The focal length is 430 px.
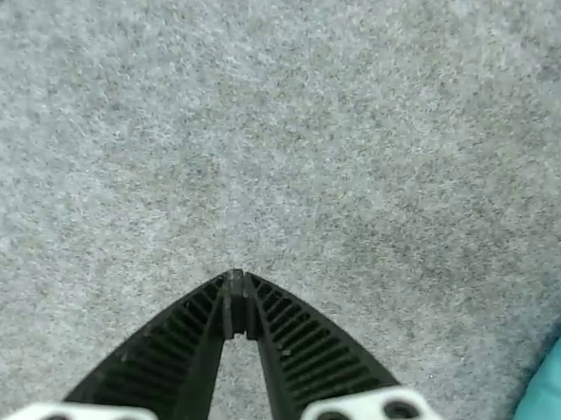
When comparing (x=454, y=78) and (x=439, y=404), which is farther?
(x=439, y=404)

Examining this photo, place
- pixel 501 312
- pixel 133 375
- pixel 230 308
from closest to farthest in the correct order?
1. pixel 133 375
2. pixel 230 308
3. pixel 501 312

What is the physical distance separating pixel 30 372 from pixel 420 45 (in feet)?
0.74

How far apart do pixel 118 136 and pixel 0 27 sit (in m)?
0.06

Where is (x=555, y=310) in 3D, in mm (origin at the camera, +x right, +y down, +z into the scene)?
(120, 44, 194)

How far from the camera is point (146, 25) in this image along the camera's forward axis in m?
0.17

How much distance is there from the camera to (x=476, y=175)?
0.601 feet

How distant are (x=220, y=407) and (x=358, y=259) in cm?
9.7

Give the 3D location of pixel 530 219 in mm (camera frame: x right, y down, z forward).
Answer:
(105, 4, 187)

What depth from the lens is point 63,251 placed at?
0.19 metres

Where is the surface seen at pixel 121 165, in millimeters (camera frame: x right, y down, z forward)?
(-69, -19, 184)

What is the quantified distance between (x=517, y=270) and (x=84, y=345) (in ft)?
0.65

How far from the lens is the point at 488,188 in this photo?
184 millimetres

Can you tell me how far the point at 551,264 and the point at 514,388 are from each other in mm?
60

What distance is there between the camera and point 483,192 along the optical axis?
0.18 m

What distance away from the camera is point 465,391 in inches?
7.97

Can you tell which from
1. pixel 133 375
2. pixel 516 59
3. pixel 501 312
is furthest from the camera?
pixel 501 312

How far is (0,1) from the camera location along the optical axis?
17.1 cm

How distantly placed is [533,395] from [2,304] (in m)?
0.24

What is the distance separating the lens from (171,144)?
0.18m

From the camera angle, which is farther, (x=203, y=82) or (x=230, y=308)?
(x=203, y=82)

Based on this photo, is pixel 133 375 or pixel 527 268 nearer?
pixel 133 375

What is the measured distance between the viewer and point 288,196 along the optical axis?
18.6 cm
